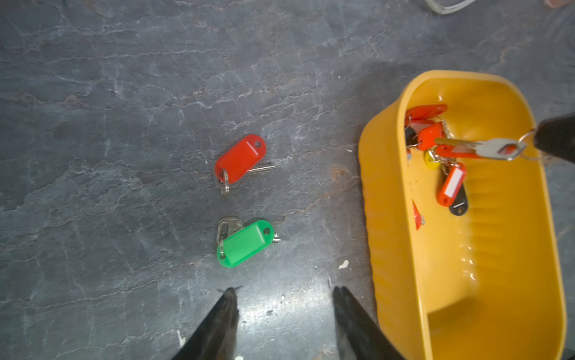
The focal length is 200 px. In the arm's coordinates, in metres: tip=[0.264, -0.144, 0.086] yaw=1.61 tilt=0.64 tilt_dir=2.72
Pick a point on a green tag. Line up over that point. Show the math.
Green tag: pixel (252, 239)
Going straight down, the gripper lands at: (257, 255)
Gap right in the image ≈ -0.004 m
Gap up in the image ≈ 0.013 m
Image right, in the arm's axes = (cos(yaw), sin(yaw)) = (cos(1.61), sin(1.61)) = (-0.039, 0.999)
Image up, in the arm's axes = (-sin(yaw), cos(yaw)) = (-0.999, -0.039)
Move = gap right × image right + gap up × image up = -0.004 × (-0.039, 0.999) + 0.013 × (-0.999, -0.039) = (-0.013, -0.005) m
Goal = tip + move = (0.264, -0.144) + (-0.013, -0.005) = (0.251, -0.149) m
Distance to move = √((-0.013)² + (-0.005)²) = 0.014 m
Already lined up (within 0.02 m)? 0.014 < 0.02, so yes
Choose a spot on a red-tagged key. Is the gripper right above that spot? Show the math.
Red-tagged key: pixel (238, 160)
Going straight down, the gripper lands at: (257, 255)
Gap right in the image ≈ -0.017 m
Gap up in the image ≈ 0.074 m
Image right, in the arm's axes = (cos(yaw), sin(yaw)) = (cos(1.61), sin(1.61)) = (-0.039, 0.999)
Image up, in the arm's axes = (-sin(yaw), cos(yaw)) = (-0.999, -0.039)
Move = gap right × image right + gap up × image up = -0.017 × (-0.039, 0.999) + 0.074 × (-0.999, -0.039) = (-0.073, -0.020) m
Goal = tip + move = (0.264, -0.144) + (-0.073, -0.020) = (0.191, -0.164) m
Distance to move = √((-0.073)² + (-0.020)²) = 0.076 m
Lined up (within 0.02 m)? 0.076 ≥ 0.02, so no
